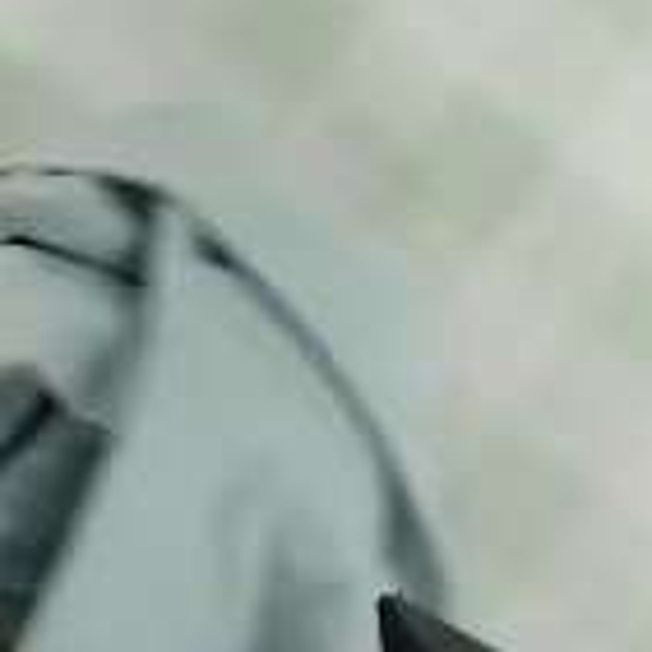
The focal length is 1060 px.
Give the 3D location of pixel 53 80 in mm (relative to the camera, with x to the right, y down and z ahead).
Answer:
(-89, -80, 347)

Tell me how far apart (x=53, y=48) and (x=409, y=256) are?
0.441 ft

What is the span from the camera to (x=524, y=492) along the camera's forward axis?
34.4cm

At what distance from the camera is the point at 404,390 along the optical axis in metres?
0.342

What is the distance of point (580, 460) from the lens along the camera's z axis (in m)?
0.345

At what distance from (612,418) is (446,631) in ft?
0.609

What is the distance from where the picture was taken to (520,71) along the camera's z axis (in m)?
0.352

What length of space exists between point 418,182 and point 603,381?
86 millimetres

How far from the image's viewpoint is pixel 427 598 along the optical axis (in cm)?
34.0

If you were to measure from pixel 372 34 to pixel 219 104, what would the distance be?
0.173 feet

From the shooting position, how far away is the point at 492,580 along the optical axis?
342mm

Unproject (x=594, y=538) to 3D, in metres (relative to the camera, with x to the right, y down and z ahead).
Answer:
(0.084, 0.068, 0.344)

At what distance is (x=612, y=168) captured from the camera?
0.351 metres

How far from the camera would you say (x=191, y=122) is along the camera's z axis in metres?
0.345

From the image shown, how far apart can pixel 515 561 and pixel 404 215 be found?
11.6 centimetres

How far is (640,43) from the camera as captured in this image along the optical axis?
1.161 ft

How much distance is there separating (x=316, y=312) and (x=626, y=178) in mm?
105

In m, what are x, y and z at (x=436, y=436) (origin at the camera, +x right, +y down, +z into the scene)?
(0.035, 0.036, 0.343)
